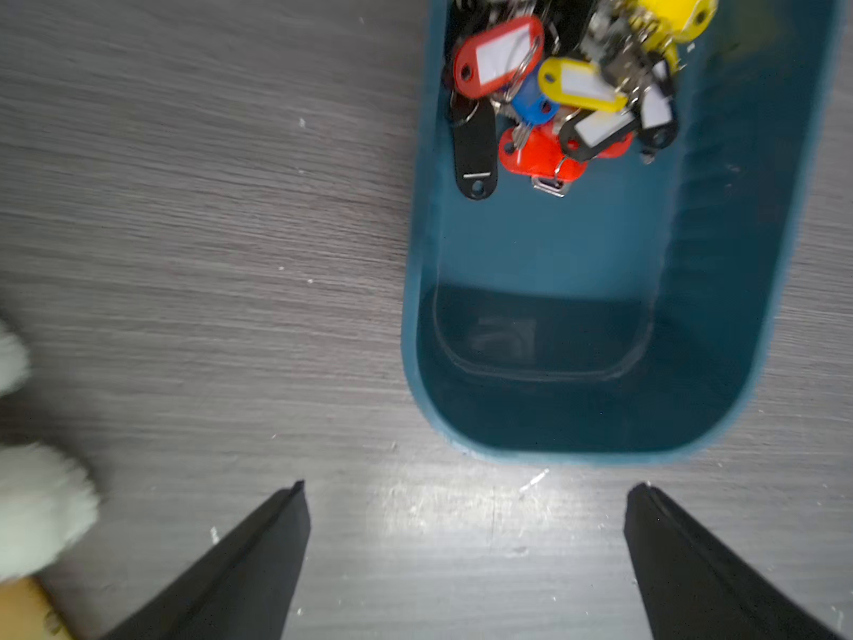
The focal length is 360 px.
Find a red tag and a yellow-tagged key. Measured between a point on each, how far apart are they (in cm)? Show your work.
Red tag: at (499, 49), depth ~ 16.1 cm
Yellow-tagged key: at (573, 85), depth ~ 17.8 cm
Offset in the image plane ~ 4.0 cm
Depth offset = 17.8 - 16.1 = 1.7 cm
Distance = sqrt(offset in the image plane**2 + depth offset**2) = sqrt(4.0**2 + 1.7**2) = 4.3 cm
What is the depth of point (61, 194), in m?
0.16
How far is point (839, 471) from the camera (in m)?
0.27
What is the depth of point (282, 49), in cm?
16.8
